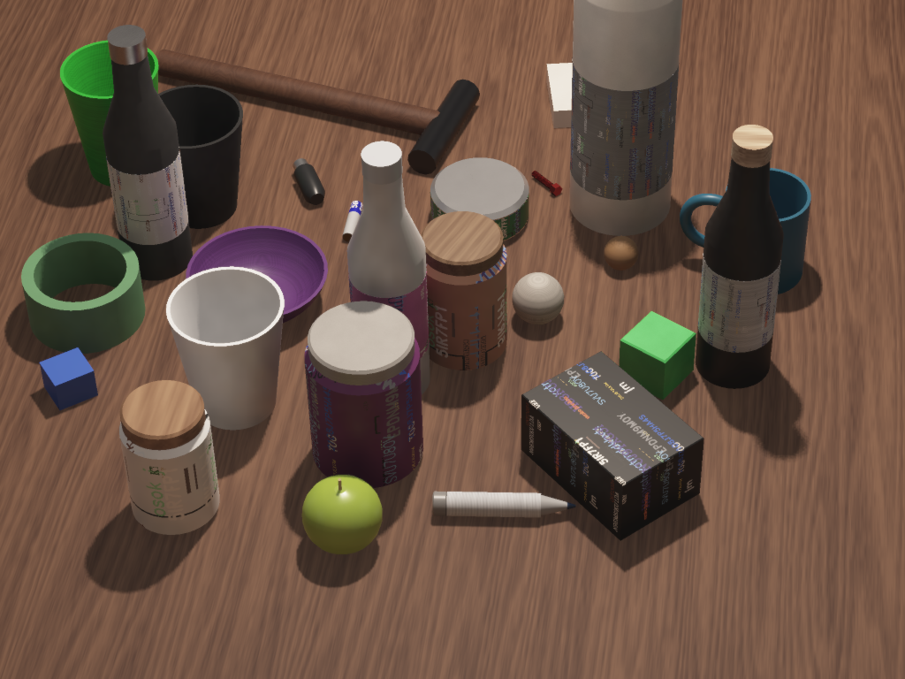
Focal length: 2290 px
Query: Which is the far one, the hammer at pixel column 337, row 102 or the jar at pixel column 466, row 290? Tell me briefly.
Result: Looks like the hammer.
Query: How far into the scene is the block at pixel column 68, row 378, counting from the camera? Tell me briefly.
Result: The depth is 1.81m.
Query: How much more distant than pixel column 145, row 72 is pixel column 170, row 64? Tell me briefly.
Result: 0.31m behind.
